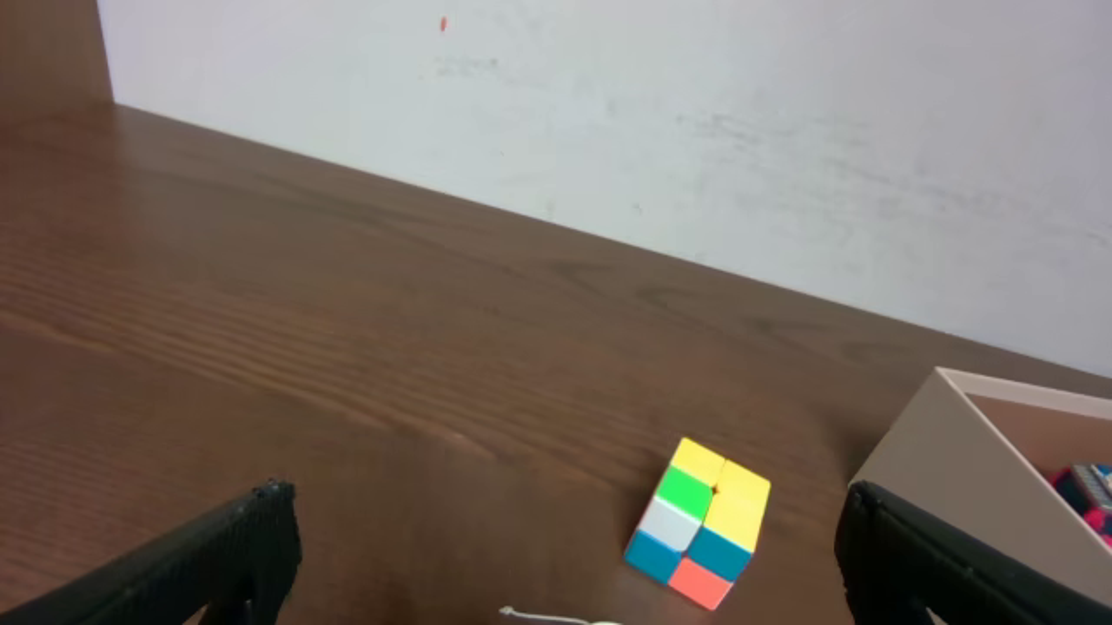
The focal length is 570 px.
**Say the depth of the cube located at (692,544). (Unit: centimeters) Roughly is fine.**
26 cm

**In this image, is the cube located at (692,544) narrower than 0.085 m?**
yes

